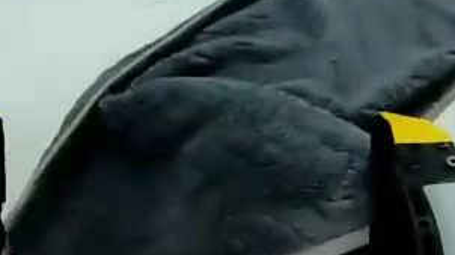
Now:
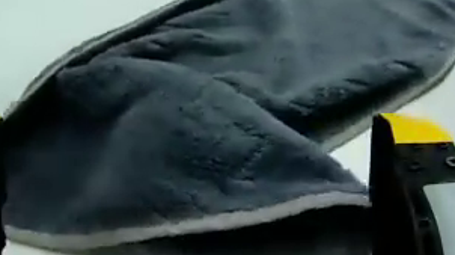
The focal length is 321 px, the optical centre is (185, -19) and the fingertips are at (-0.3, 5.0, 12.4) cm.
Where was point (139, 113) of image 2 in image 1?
[206, 142]
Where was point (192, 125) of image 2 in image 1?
[275, 150]
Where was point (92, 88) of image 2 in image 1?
[144, 116]
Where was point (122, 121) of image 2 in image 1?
[189, 152]
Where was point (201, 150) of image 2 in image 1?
[288, 177]
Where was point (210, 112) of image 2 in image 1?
[292, 132]
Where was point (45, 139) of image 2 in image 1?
[99, 180]
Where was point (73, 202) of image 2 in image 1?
[144, 250]
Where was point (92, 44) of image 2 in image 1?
[131, 64]
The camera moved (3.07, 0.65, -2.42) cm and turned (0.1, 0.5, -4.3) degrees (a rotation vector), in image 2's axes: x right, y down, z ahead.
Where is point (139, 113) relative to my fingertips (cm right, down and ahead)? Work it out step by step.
Match in image 1: (206, 142)
Lens distortion: too large to triangulate
Depth by eye ≈ 16.9 cm
Right of the camera ≈ -2.6 cm
Down from the camera ≈ 7.5 cm
From the fingertips = (right, down, depth) - fingertips = (-2.6, 7.5, 16.9) - (-0.3, 5.0, 12.4) = (-2.3, 2.5, 4.5) cm
Would the fingertips close on that exact spot? no
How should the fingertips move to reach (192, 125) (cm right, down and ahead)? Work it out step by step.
Match in image 1: (275, 150)
Lens distortion: too large to triangulate
Depth by eye ≈ 15.1 cm
Right of the camera ≈ 0.3 cm
Down from the camera ≈ 7.3 cm
From the fingertips = (right, down, depth) - fingertips = (0.3, 7.3, 15.1) - (-0.3, 5.0, 12.4) = (0.6, 2.3, 2.7) cm
Would the fingertips close on that exact spot? no
